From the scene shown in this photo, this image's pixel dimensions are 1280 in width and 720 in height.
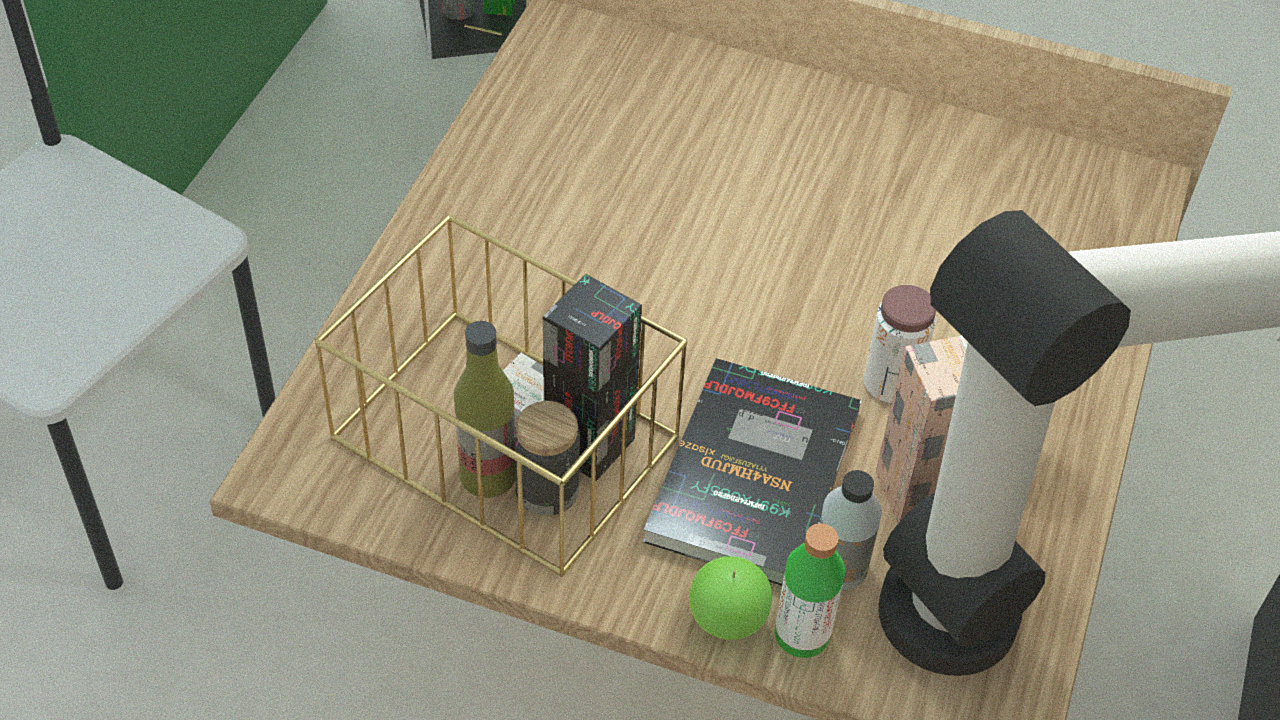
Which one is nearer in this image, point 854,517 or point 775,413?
point 854,517

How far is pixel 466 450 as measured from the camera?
178.8 cm

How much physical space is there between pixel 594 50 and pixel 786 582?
2.979 ft

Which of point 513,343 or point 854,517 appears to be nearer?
point 854,517

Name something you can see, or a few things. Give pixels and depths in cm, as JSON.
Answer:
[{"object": "book", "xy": [752, 468], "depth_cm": 184.8}]

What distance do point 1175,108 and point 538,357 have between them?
0.843 metres

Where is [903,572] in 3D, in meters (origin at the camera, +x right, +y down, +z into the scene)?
(0.253, 0.204, 1.692)

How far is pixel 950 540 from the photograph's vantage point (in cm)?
160.5

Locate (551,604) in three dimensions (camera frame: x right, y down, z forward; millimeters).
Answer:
(-89, 245, 1762)

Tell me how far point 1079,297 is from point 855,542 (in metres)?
0.467

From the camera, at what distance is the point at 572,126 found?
2208mm

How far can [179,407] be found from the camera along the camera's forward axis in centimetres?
302.7

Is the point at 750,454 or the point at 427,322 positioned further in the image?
the point at 427,322

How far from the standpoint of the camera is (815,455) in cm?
186.2

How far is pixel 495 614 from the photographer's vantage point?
2786 mm

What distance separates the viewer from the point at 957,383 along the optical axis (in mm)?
1691

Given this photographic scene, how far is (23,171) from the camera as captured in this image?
2732mm

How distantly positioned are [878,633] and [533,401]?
44.4 centimetres
